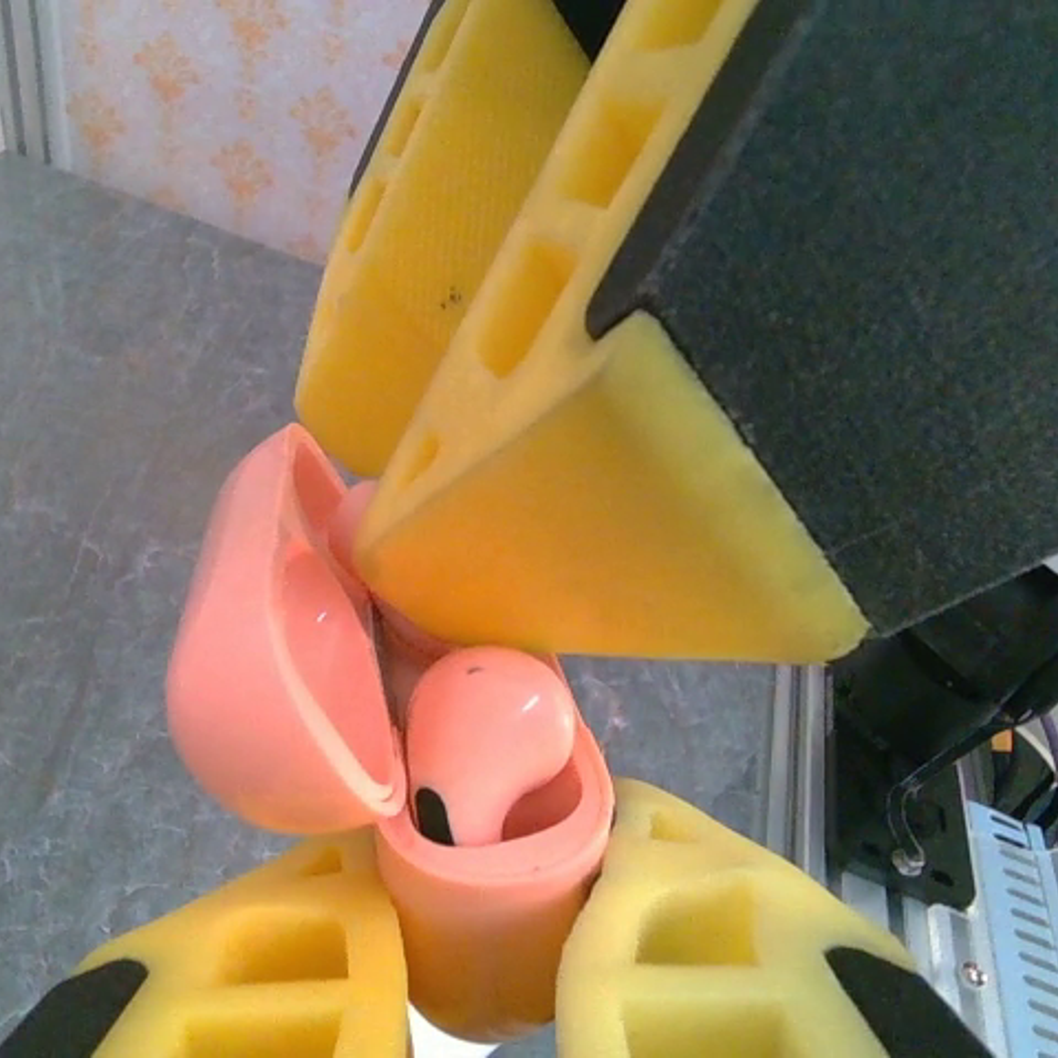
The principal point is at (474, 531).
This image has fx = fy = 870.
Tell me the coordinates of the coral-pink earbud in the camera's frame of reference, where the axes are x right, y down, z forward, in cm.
(0.1, 1.8, 7.4)
